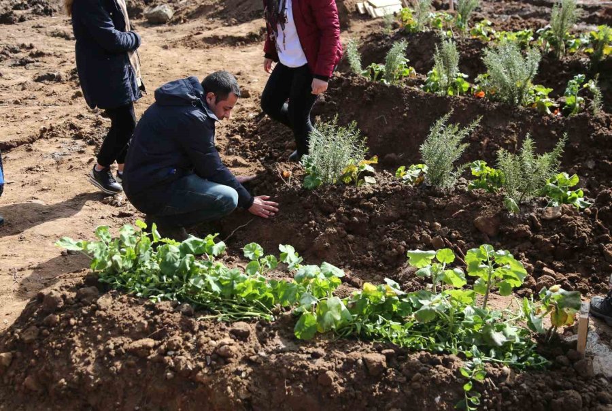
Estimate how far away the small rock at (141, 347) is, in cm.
330.1
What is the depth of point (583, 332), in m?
3.234
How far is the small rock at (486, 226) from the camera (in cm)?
455.1
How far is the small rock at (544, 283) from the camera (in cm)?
419.1
